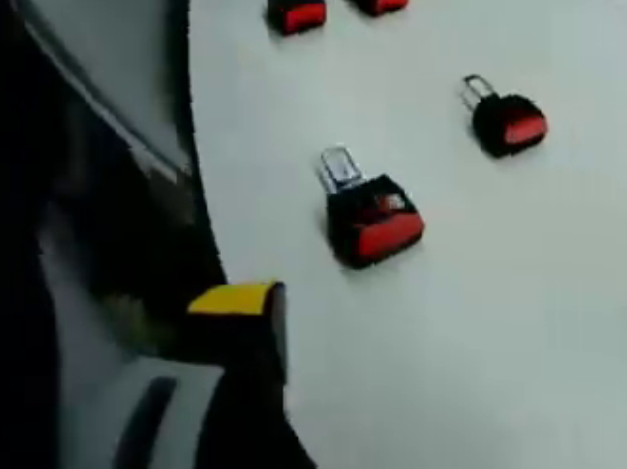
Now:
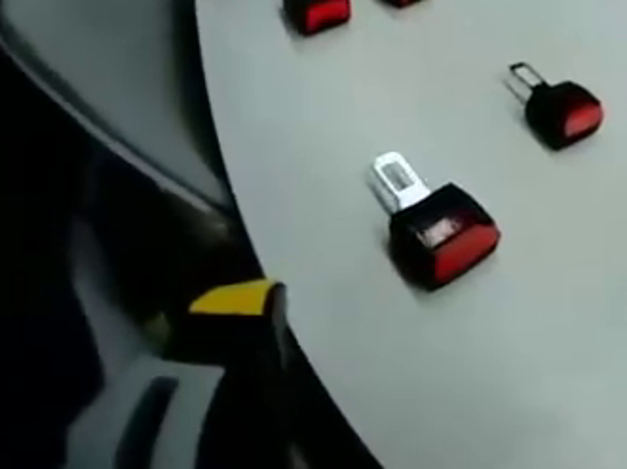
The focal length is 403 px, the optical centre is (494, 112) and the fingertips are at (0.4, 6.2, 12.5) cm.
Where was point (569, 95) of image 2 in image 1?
[513, 106]
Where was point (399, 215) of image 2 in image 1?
[335, 197]
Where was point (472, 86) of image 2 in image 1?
[430, 95]
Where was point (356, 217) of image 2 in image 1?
[301, 200]
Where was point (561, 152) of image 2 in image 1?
[504, 160]
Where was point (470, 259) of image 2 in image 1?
[395, 243]
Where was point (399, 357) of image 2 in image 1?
[333, 336]
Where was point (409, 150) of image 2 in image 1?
[358, 146]
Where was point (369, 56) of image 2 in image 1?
[340, 60]
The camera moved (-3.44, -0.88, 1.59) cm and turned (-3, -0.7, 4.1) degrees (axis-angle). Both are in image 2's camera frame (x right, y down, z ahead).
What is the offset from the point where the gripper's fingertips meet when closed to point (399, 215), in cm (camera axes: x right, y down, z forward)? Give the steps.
In image 1: (335, 197)
Lens distortion: too large to triangulate
Estimated depth ≈ 20.8 cm
Right of the camera ≈ -5.1 cm
Down from the camera ≈ 5.5 cm
Offset = (right, down, depth) − fingertips = (-5.1, 5.5, 20.8) − (0.4, 6.2, 12.5) = (-5.5, -0.7, 8.3) cm
Between the fingers? no
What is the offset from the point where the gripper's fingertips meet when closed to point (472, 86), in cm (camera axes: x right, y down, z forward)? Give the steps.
In image 1: (430, 95)
Lens distortion: small
With the camera's turn undone = (430, 95) rotated by (3, 0.7, -4.1) degrees = (433, 78)
Shift in x = 433 − 472 = -39 px
Pixels from centre = 433 − 494 = -61 px
Depth = (focal length × move right − pixels from centre × move ahead) ÷ shift = (403 × (-3.44) − (-61) × 1.59) ÷ (-39) = (-1386.32 − (-96.99)) ÷ (-39) = -1289.33 ÷ (-39) = 33.1 cm
Right of the camera = (x − centre x) × depth ÷ focal length = (472 − 494) × 33.1 ÷ 403 = -1.8 cm
Down from the camera = (y − centre y) × depth ÷ focal length = (86 − 112) × 33.1 ÷ 403 = -2.1 cm
Offset = (right, down, depth) − fingertips = (-1.8, -2.1, 33.1) − (0.4, 6.2, 12.5) = (-2.2, -8.3, 20.6) cm
Between the fingers? no
